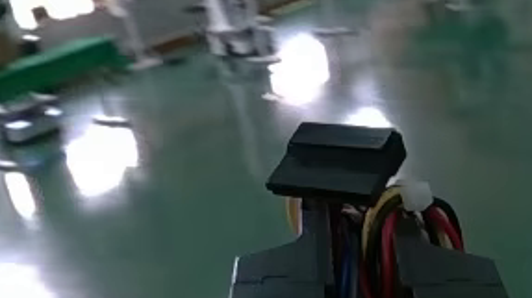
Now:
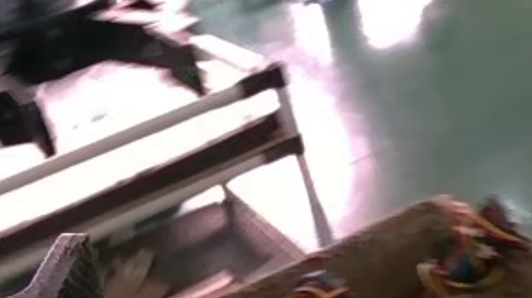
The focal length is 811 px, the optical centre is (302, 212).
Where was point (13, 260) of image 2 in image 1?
out of view
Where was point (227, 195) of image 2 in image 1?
out of view
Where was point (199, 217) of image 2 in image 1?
out of view
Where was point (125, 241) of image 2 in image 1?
out of view
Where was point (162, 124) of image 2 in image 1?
out of view
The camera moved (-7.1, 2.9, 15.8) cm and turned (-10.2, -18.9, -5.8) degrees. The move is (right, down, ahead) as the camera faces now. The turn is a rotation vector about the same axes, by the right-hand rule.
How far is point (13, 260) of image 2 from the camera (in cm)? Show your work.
In image 1: out of view, so can't triangulate
Depth ≈ 118.1 cm
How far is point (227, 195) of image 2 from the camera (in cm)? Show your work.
In image 1: out of view, so can't triangulate
Depth ≈ 205.5 cm
